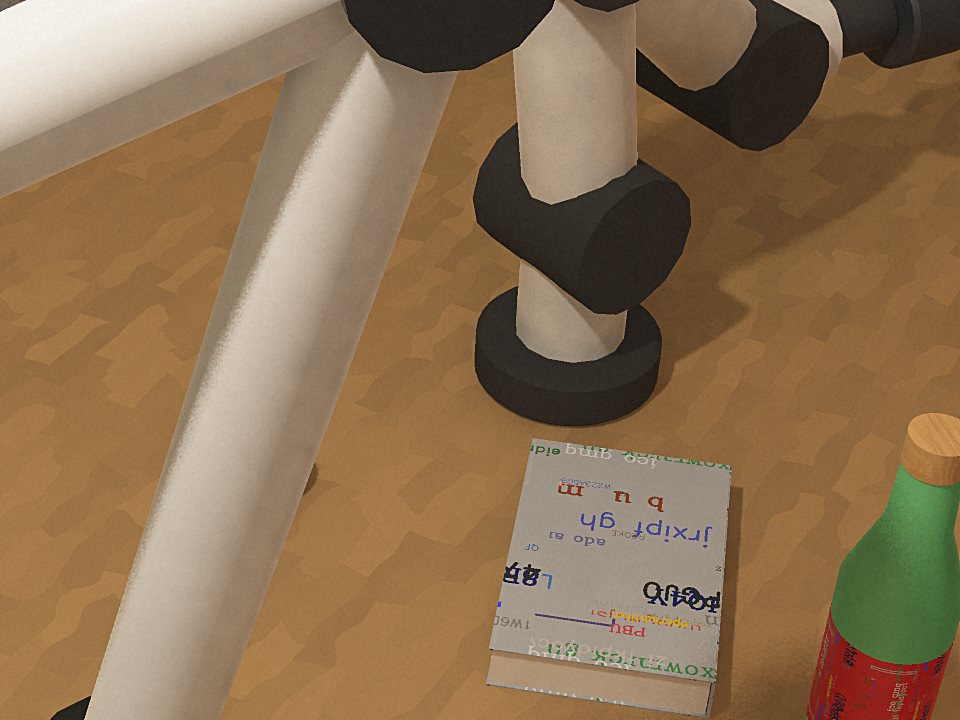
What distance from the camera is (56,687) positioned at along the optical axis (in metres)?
0.969

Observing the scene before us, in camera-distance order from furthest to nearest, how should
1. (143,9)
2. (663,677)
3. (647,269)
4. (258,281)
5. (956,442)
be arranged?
(647,269) > (663,677) > (956,442) > (258,281) > (143,9)

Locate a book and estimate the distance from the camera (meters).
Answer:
(614, 579), 1.013 meters

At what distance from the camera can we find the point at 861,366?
1226mm

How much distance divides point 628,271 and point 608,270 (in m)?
0.019

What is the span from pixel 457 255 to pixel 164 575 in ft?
2.252

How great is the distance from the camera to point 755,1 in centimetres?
118.0

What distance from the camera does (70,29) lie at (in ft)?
1.699

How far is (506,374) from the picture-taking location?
1.151 m

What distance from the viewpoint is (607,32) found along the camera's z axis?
1005 millimetres

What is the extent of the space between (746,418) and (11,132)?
0.728 m

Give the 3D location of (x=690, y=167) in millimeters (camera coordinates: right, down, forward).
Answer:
(164, -150, 1417)

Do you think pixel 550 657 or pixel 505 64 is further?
pixel 505 64

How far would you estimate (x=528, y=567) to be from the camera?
1017mm

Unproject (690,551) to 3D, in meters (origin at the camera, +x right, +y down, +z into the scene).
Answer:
(0.119, 0.109, 1.034)

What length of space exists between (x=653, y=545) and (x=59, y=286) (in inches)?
18.56

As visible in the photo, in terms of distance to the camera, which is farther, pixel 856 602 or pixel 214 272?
pixel 214 272

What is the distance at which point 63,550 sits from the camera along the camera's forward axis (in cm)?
105.1
